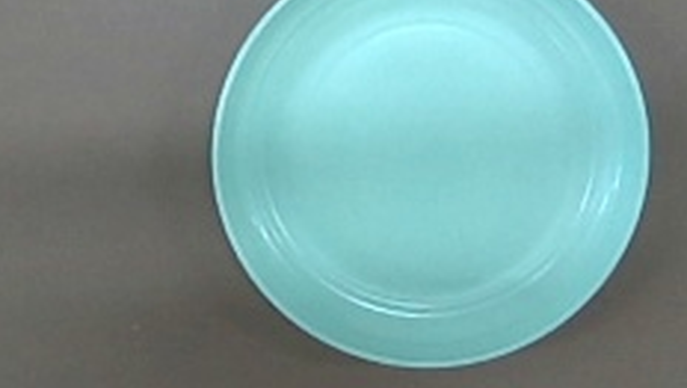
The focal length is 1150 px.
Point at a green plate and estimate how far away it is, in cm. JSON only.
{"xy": [427, 119], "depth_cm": 53.9}
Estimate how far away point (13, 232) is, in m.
0.55
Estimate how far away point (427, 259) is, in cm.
54.8
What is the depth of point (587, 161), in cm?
53.7
